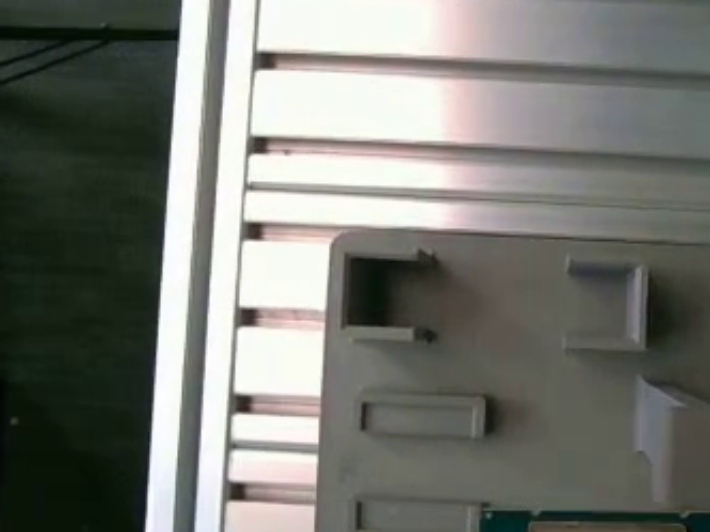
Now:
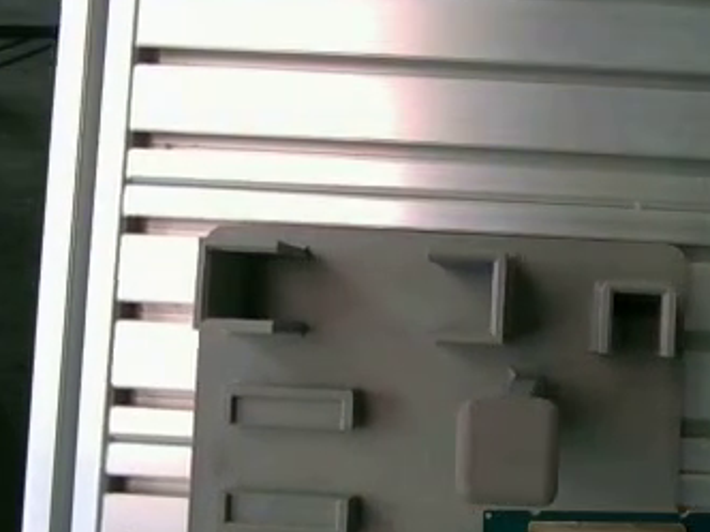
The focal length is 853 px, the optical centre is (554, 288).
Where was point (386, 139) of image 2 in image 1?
[511, 146]
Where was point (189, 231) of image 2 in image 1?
[311, 238]
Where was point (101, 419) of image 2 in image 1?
[224, 426]
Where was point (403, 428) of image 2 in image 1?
[531, 435]
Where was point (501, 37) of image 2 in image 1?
[626, 43]
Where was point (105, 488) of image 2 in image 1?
[228, 495]
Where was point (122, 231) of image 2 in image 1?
[244, 237]
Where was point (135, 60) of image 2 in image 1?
[256, 66]
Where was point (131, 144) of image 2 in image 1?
[252, 149]
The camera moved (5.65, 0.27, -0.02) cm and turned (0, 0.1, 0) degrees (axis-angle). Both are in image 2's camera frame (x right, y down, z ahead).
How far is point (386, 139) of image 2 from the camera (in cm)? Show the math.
Match in image 1: (511, 146)
Lens distortion: small
Corrected for the turn = (511, 146) rotated by (0, -0.1, 0) degrees = (510, 146)
Parallax in x = 510 − 386 = 124 px
Pixels from centre = 510 − 554 = -44 px
Depth = (focal length × move right − pixels from centre × move ahead) ÷ parallax = (853 × 5.65 − (-44) × (-0.02)) ÷ 124 = (4819.45 − 0.88) ÷ 124 = 4818.57 ÷ 124 = 38.9 cm
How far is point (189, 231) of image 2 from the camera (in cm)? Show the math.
Match in image 1: (311, 238)
Lens distortion: small
Corrected for the turn = (311, 238) rotated by (0, -0.1, 0) degrees = (309, 238)
Parallax in x = 309 − 189 = 120 px
Pixels from centre = 309 − 554 = -245 px
Depth = (focal length × move right − pixels from centre × move ahead) ÷ parallax = (853 × 5.65 − (-245) × (-0.02)) ÷ 120 = (4819.45 − 4.9) ÷ 120 = 4814.55 ÷ 120 = 40.1 cm
